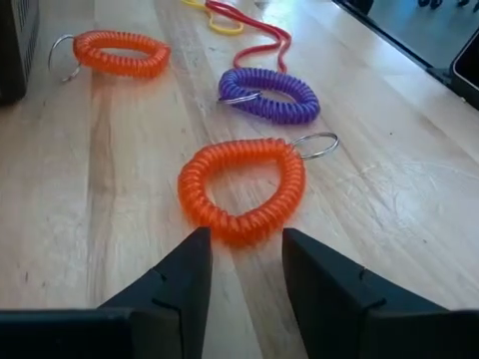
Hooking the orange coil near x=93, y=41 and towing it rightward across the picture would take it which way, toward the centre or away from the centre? toward the centre
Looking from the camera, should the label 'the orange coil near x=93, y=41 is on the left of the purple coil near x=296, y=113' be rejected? no
